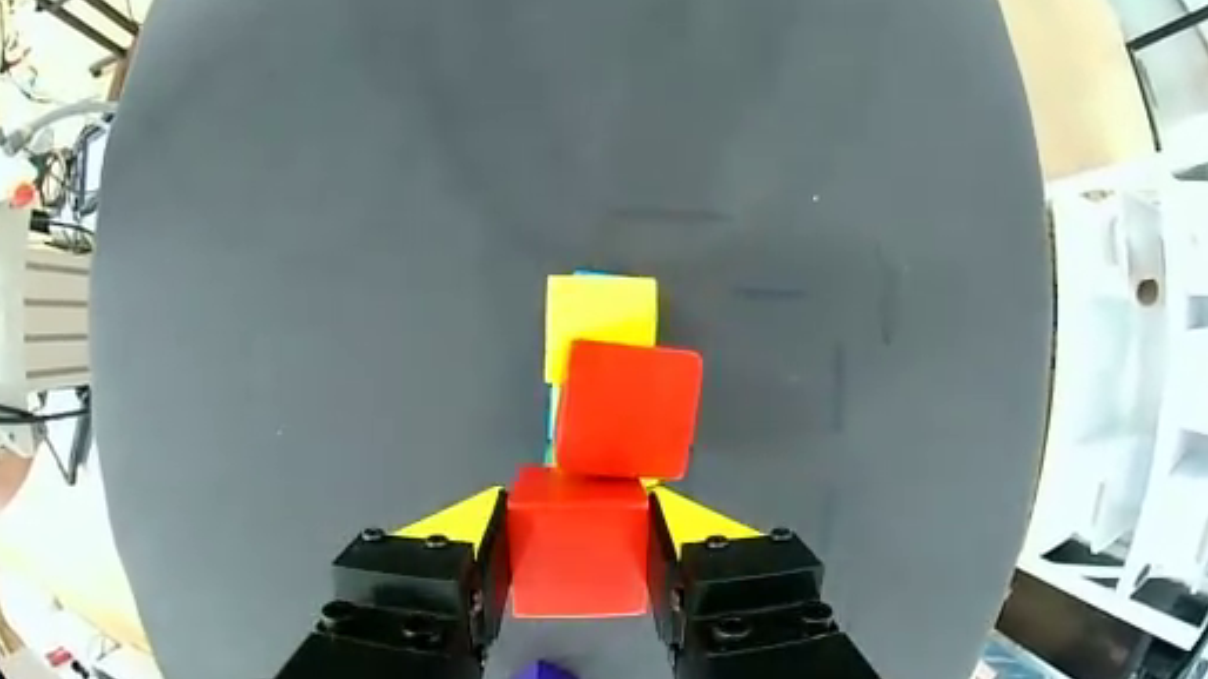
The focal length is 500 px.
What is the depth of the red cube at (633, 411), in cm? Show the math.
Real size ≈ 2.9 cm
Opposite edges: (559, 405), (693, 417)
Size in pixels = √((693 − 559)² + (417 − 405)²) = 135 px
Distance = focal length × real size ÷ size in pixels = 500 × 2.9 ÷ 135 = 10.7 cm
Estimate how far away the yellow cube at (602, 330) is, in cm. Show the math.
Real size ≈ 3.0 cm
Opposite edges: (546, 330), (654, 330)
Size in pixels = 654 − 546 = 108 px
Distance = focal length × real size ÷ size in pixels = 500 × 3.0 ÷ 108 = 13.9 cm
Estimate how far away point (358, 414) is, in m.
0.21
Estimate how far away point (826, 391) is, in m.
0.23
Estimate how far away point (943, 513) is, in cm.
23.7
